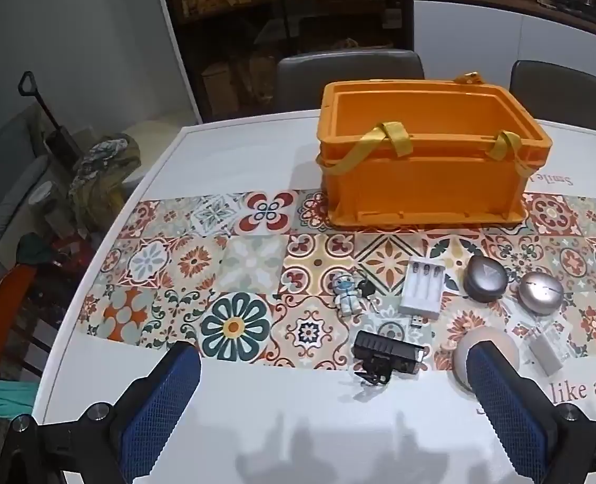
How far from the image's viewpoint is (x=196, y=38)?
108.6 centimetres

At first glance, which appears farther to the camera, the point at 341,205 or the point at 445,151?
the point at 341,205

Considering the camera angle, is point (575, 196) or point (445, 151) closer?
point (445, 151)

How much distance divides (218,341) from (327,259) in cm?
17.3

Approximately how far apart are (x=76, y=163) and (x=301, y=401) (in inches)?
58.49

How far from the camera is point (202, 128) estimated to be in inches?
30.31

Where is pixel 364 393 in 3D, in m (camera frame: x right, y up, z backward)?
(0.065, -0.153, -0.297)

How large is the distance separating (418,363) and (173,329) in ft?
0.982

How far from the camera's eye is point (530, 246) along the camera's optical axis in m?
0.368

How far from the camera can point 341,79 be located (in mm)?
721

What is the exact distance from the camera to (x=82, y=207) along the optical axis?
1141mm

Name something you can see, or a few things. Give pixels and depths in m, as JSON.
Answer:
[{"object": "tiled runner", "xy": [169, 263], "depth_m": 0.471}, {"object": "orange crate", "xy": [422, 152], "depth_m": 0.340}]

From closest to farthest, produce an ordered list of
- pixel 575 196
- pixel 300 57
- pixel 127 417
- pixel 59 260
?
1. pixel 127 417
2. pixel 575 196
3. pixel 59 260
4. pixel 300 57

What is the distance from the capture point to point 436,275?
1.194 ft

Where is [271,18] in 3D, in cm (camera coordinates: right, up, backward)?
(-17.6, 119.0, -142.9)

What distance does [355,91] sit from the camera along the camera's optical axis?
462 mm

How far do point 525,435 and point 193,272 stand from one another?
442 millimetres

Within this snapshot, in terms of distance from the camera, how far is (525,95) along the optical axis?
580 millimetres
